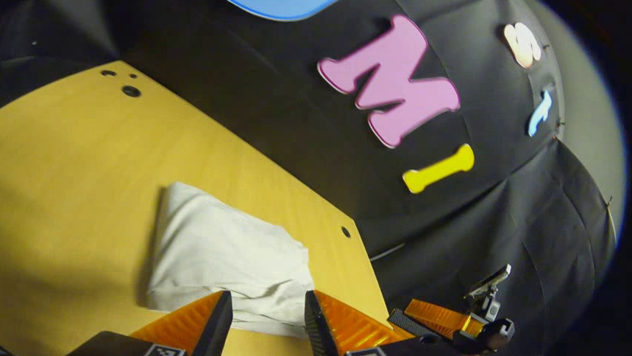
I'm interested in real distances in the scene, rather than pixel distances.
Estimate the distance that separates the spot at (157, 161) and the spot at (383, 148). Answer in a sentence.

The vector from the spot at (157, 161) to the spot at (383, 148) has a length of 56.7 cm.

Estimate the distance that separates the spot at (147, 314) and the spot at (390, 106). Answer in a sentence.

The vector from the spot at (147, 314) to the spot at (390, 106) has a length of 64.3 cm.

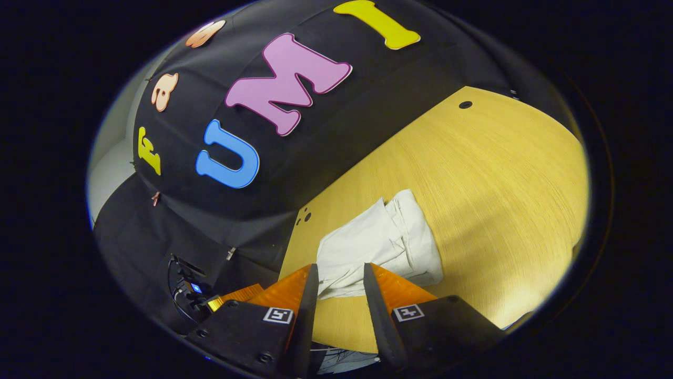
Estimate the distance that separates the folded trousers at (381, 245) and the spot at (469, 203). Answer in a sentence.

The vector from the folded trousers at (381, 245) to the spot at (469, 203) has a length of 20.4 cm.

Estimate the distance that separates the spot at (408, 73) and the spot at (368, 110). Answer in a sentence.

The vector from the spot at (408, 73) to the spot at (368, 110) has a length of 25.5 cm.

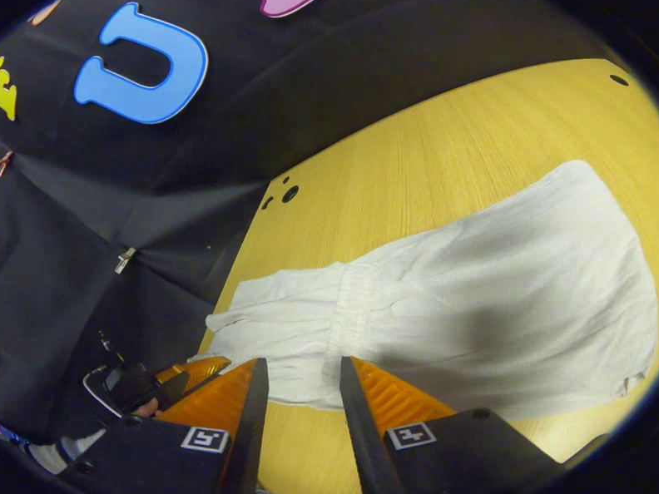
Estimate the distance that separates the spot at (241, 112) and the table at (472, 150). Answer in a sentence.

The vector from the spot at (241, 112) to the table at (472, 150) has a length of 47.8 cm.

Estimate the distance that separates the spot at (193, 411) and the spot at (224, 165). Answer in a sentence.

The vector from the spot at (193, 411) to the spot at (224, 165) has a length of 69.9 cm.

